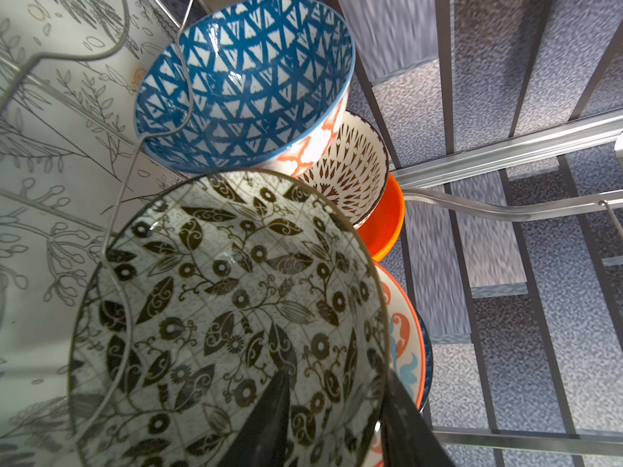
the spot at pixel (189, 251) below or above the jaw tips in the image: Above.
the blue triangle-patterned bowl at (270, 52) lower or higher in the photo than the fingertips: Higher.
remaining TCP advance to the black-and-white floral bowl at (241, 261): 0.044 m.
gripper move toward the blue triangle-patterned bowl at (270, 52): 0.042 m left, then 0.111 m up, then 0.141 m forward.
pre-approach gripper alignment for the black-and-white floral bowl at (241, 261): 0.044 m left, then 0.021 m up.
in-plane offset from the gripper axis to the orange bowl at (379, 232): 0.045 m right, then 0.024 m down.
